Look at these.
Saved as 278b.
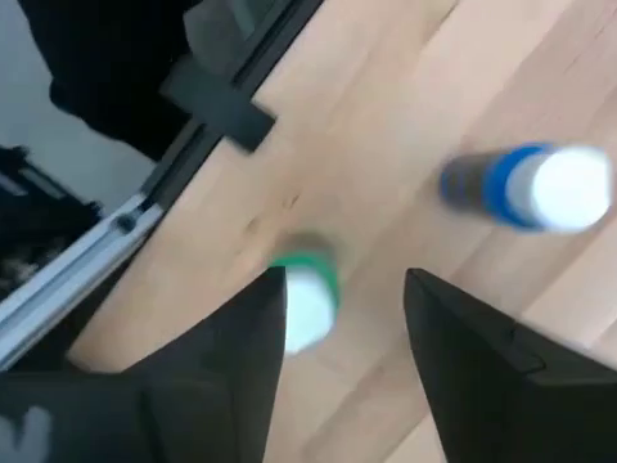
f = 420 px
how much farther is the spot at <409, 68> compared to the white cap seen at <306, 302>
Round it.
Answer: The spot at <409, 68> sits 0.08 m further back.
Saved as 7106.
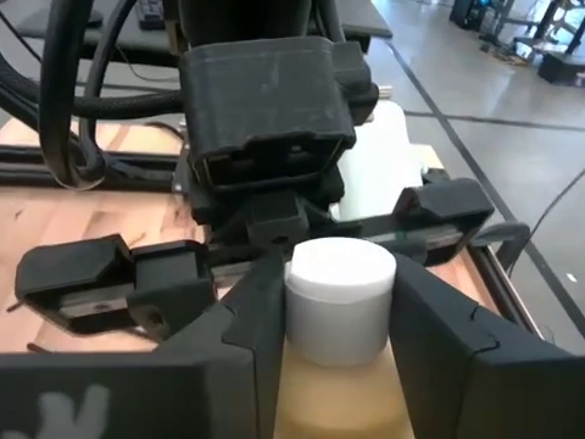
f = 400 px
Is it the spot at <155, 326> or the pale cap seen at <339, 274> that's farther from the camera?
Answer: My answer is the spot at <155, 326>.
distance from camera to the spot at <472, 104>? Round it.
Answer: 3.09 m or so.
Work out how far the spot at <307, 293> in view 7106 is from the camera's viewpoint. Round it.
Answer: Roughly 0.09 m from the viewpoint.
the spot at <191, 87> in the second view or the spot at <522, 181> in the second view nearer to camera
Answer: The spot at <191, 87> in the second view is nearer.
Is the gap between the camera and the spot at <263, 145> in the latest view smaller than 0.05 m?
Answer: No
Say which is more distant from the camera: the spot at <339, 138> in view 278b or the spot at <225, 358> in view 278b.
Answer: Probably the spot at <339, 138> in view 278b.
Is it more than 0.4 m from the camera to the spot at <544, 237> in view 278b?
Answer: No
